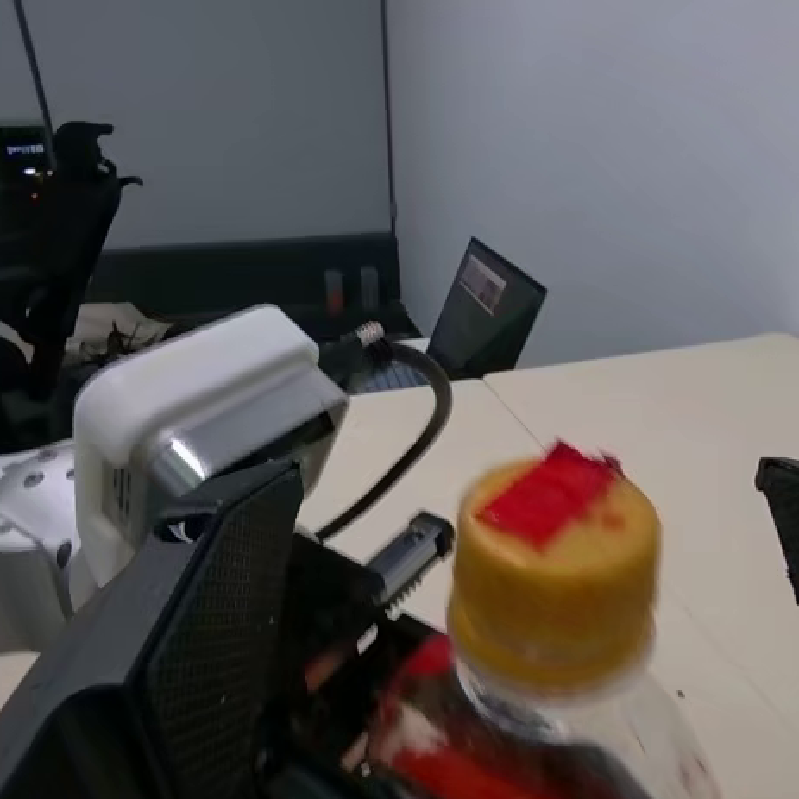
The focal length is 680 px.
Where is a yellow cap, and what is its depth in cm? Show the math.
Location: (553, 616)
Endpoints: (455, 567), (654, 589)
Size in pixels = sqrt((654 - 455)**2 + (589 - 567)**2) = 200 px
Actual size ~ 2.8 cm
Depth = focal length * actual size / size in pixels = 680 * 2.8 / 200 = 9.5 cm
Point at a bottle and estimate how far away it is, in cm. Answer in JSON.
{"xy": [568, 565], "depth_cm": 8.9}
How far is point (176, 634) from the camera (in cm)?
6.2
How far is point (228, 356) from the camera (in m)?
0.13
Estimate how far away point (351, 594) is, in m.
0.14
